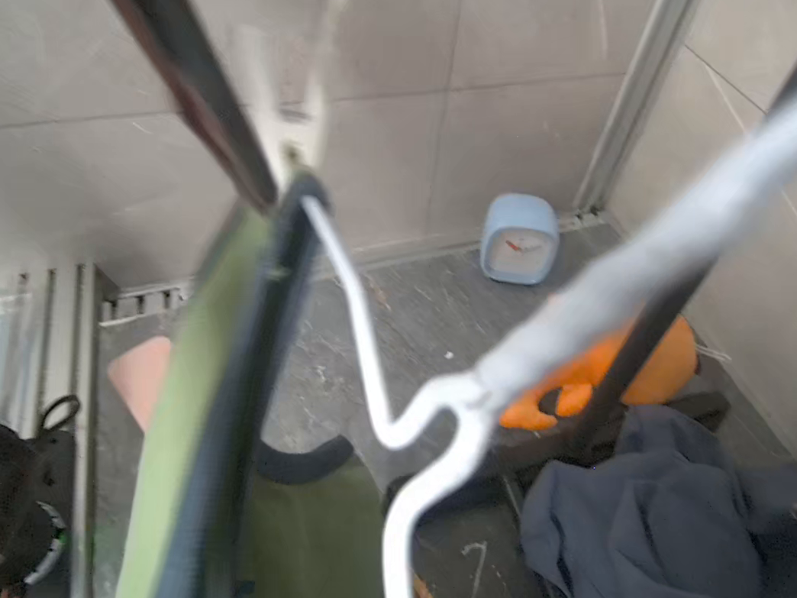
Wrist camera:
Question: What would you say the width of the small clock is, in cm? Return JSON.
Answer: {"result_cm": 9.1}

Question: How far is the orange plush from where the picture was taken, in cm? Return JSON.
Answer: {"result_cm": 53.3}

Question: distance camera the small clock
[cm] Return JSON.
Answer: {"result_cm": 62.3}

